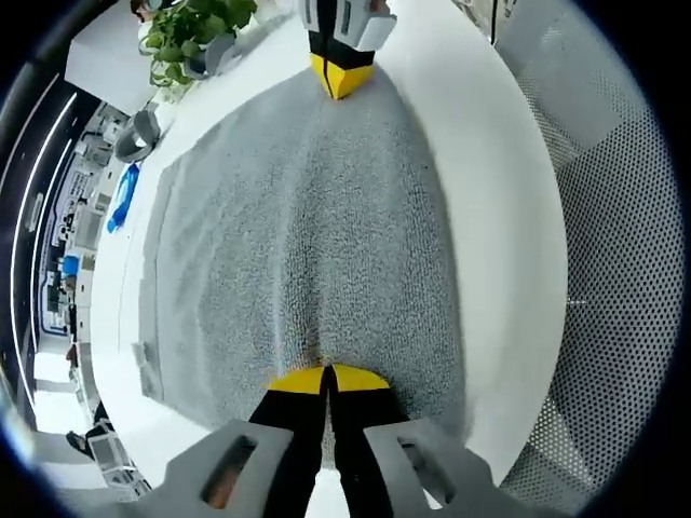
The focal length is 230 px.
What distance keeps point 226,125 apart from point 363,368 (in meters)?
0.279

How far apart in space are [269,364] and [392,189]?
126 mm

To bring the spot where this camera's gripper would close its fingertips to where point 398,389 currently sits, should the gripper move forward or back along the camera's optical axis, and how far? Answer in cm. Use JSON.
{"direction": "back", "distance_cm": 2.6}

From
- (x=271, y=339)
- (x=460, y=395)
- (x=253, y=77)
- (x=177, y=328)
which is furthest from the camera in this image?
(x=253, y=77)

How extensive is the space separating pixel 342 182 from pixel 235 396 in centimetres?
16.3

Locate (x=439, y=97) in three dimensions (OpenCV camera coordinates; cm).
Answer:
(8.1, -12.9, 13.0)

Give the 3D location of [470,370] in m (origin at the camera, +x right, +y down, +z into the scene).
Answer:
(0.069, 0.056, 0.094)

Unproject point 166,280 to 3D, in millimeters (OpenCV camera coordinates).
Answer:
(-181, 19, 195)

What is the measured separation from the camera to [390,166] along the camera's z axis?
123 millimetres

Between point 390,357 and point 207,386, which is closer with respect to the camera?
point 390,357

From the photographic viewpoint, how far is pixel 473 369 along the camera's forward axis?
94 mm

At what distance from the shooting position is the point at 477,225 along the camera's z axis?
108 millimetres

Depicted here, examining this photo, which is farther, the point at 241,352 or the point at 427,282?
the point at 241,352

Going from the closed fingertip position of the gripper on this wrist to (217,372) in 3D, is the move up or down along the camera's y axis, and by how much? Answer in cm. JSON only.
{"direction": "down", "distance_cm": 3.4}

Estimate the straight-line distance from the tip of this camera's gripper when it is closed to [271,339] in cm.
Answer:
3.8

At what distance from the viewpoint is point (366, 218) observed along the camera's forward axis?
123mm

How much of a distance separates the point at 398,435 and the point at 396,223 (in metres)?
0.097

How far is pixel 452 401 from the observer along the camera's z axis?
0.088 metres

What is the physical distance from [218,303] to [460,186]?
183mm

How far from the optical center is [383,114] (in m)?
0.132

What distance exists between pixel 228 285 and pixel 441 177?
0.160 metres

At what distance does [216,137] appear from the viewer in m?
0.212

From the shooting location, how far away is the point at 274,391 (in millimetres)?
80

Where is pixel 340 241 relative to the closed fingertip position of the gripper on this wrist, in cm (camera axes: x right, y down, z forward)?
(0.5, -6.2, 0.1)

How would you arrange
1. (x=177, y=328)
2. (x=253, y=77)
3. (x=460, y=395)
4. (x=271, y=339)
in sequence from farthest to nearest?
(x=253, y=77) → (x=177, y=328) → (x=271, y=339) → (x=460, y=395)

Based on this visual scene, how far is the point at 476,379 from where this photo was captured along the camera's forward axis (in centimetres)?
9.2

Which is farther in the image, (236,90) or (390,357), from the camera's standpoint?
(236,90)
